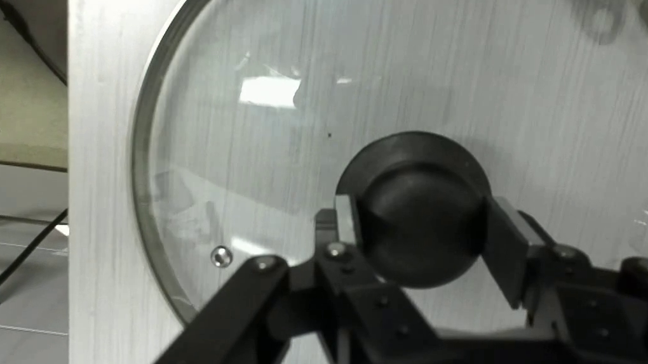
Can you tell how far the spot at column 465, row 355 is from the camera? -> About 0.089 m
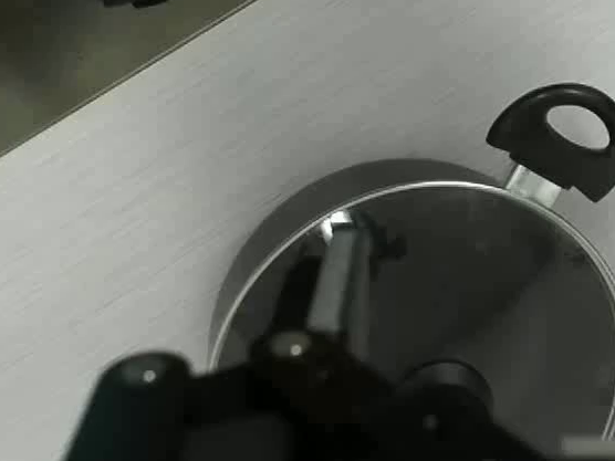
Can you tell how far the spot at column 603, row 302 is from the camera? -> About 0.435 m
